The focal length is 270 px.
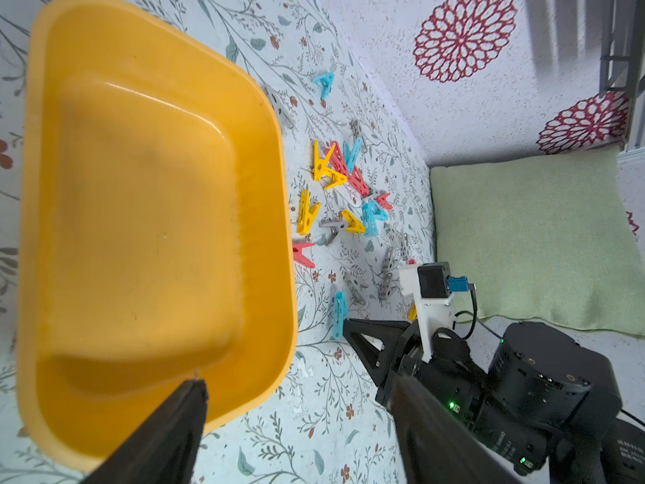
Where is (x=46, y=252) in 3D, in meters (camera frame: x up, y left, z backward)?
(-0.006, 0.159, -0.144)

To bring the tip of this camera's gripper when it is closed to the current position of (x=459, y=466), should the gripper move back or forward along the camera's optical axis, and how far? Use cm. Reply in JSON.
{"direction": "back", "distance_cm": 3.0}

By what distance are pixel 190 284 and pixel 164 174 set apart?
0.085 metres

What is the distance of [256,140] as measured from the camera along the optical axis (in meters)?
0.255

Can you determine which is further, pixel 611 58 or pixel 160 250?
pixel 611 58

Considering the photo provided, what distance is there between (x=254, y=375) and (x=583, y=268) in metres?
0.707

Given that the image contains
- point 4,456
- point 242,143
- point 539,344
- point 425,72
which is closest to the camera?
point 4,456

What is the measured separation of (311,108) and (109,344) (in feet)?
1.180

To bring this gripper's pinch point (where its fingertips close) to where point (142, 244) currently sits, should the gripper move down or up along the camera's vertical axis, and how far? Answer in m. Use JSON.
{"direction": "up", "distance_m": 0.048}

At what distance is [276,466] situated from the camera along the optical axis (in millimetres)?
262

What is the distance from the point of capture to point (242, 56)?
0.310 metres

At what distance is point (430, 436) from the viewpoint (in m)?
0.077

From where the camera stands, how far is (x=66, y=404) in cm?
13.9

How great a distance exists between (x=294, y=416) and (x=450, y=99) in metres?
0.699

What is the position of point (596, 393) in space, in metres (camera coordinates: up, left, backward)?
(-0.097, -0.187, -0.200)

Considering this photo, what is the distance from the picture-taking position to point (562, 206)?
0.634 metres

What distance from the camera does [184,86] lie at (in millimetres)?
212

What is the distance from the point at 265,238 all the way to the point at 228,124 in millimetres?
110

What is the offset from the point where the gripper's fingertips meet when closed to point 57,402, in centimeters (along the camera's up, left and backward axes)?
(-2.9, 13.3, -3.7)

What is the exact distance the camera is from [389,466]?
0.417 metres

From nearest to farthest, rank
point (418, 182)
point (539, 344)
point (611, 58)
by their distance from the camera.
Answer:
point (539, 344)
point (611, 58)
point (418, 182)

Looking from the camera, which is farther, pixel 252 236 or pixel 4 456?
pixel 252 236

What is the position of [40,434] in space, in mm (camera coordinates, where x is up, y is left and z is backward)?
(-73, 114, -101)

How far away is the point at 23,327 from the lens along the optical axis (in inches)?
3.99

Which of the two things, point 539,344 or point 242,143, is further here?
point 242,143

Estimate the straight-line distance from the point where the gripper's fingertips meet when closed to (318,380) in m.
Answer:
0.253

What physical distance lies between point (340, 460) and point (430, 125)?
2.355 feet
